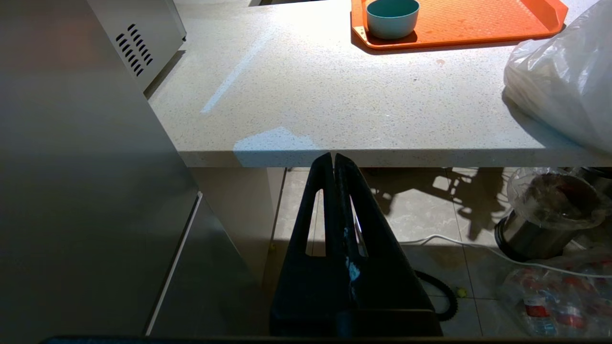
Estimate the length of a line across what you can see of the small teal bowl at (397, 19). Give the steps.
Real span: about 9.9 cm
Endpoints: (367, 19), (416, 19)
Span in pixels = 416 - 367 = 49 px
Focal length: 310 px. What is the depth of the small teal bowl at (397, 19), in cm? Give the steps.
Distance = focal length * real span / span in pixels = 310 * 9.9 / 49 = 62.6 cm
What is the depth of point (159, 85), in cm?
64.5
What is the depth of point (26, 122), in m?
0.221
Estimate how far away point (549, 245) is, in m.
0.998
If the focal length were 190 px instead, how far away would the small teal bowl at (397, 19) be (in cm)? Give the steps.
Distance = focal length * real span / span in pixels = 190 * 9.9 / 49 = 38.4 cm
